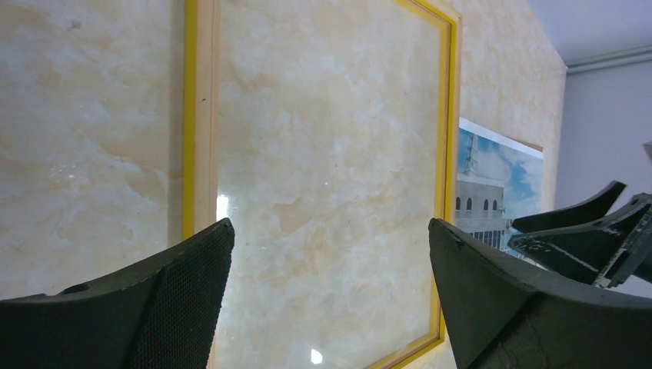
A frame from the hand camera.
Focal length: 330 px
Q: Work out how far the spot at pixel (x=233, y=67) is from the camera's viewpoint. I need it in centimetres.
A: The camera is 23.8 centimetres from the spot at pixel (x=233, y=67).
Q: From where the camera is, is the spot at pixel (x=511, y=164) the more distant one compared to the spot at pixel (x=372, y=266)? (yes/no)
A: Yes
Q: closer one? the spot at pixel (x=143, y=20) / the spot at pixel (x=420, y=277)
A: That's the spot at pixel (x=143, y=20).
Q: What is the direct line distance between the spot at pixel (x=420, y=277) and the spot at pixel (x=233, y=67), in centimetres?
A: Around 32.4 centimetres.
